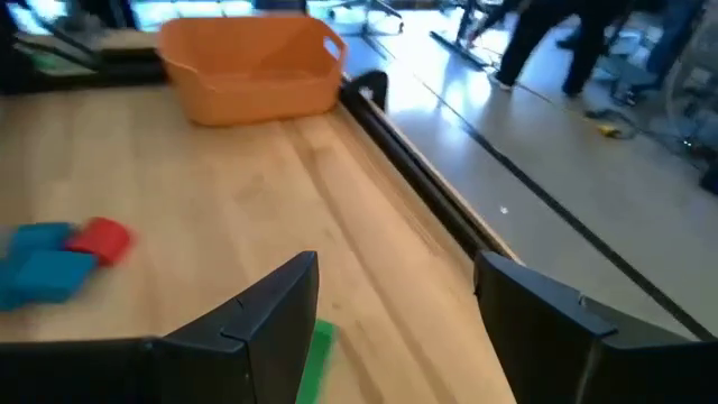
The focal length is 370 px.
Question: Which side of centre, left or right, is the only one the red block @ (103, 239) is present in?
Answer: left

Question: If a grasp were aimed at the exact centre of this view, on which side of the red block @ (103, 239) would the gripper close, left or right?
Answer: right

